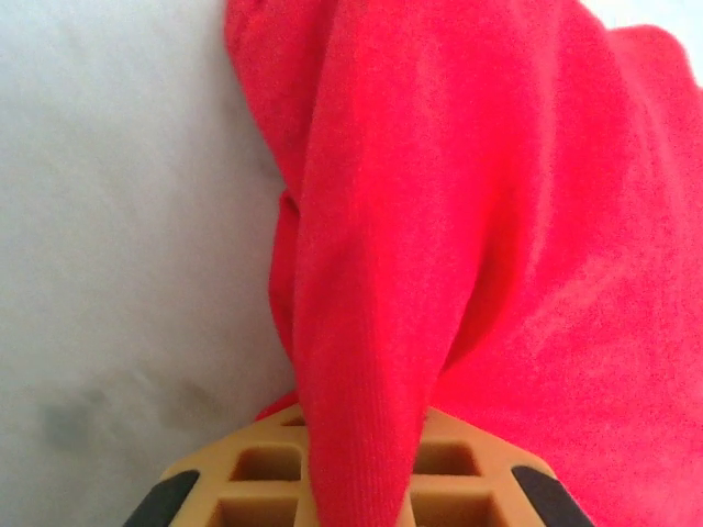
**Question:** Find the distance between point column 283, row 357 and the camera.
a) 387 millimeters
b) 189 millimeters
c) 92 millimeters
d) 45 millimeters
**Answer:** c) 92 millimeters

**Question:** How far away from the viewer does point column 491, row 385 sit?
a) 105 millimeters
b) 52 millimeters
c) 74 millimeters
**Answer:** a) 105 millimeters

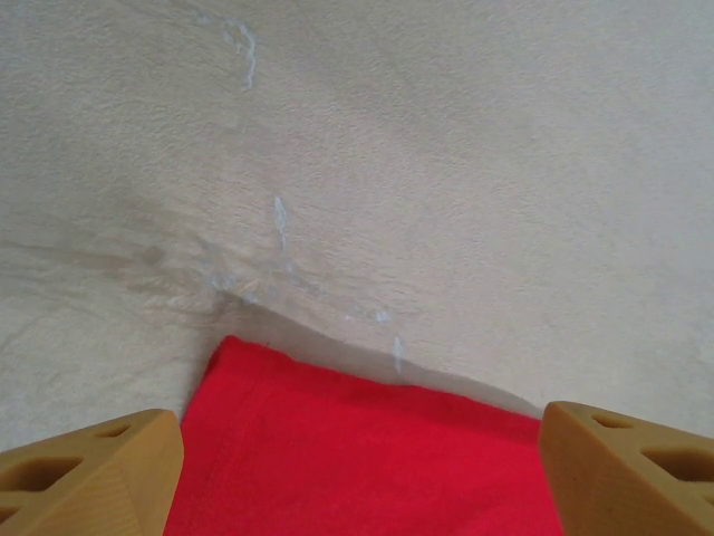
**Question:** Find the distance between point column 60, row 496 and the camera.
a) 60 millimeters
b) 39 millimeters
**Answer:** a) 60 millimeters

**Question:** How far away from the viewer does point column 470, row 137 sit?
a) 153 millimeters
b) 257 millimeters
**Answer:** a) 153 millimeters

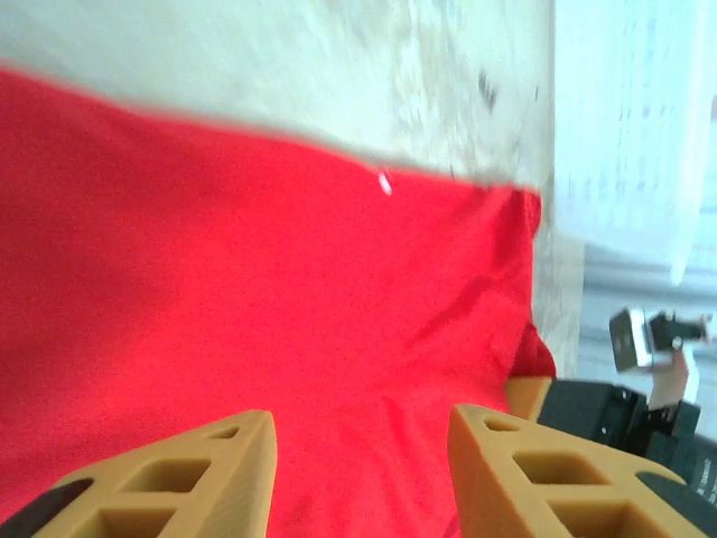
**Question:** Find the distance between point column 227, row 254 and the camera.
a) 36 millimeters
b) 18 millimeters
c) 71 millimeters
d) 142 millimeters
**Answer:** d) 142 millimeters

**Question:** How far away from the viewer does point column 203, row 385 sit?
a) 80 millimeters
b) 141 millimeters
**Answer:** b) 141 millimeters

